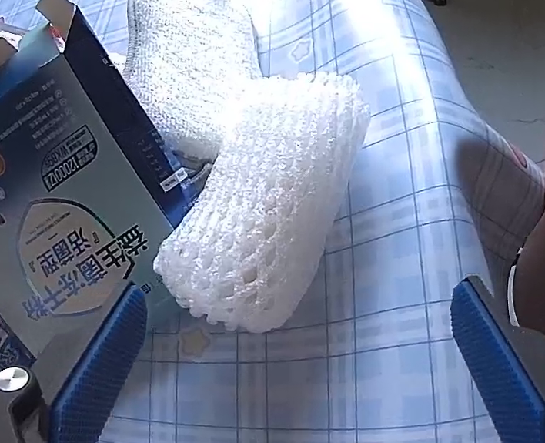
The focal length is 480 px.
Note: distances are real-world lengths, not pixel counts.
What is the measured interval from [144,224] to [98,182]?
3.0 cm

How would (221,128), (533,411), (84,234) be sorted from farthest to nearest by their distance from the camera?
(221,128)
(84,234)
(533,411)

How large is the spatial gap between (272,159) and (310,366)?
3.93 inches

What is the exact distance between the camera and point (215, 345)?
247 millimetres

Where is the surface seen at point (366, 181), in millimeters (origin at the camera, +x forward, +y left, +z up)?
(230, -46, 19)

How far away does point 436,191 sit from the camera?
201 mm

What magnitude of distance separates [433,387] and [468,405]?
0.056ft

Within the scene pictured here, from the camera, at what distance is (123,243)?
8.97 inches

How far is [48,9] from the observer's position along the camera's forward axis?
0.208 meters

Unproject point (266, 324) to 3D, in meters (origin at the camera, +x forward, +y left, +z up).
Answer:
(0.188, 0.003, -0.042)

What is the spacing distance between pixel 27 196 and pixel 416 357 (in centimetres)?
19.5

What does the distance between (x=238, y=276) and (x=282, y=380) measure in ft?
0.247

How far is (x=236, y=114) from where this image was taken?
0.227 metres

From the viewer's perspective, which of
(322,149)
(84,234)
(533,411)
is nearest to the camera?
(533,411)

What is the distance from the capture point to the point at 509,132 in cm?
100.5

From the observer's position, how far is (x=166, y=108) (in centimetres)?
24.1

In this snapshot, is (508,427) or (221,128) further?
(221,128)

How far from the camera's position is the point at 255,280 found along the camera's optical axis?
0.596 ft

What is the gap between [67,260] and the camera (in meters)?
0.225

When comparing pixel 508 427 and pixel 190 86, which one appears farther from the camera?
pixel 190 86

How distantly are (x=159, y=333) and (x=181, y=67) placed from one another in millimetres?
151

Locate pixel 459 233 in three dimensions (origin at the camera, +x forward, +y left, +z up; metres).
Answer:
(0.194, -0.080, -0.006)
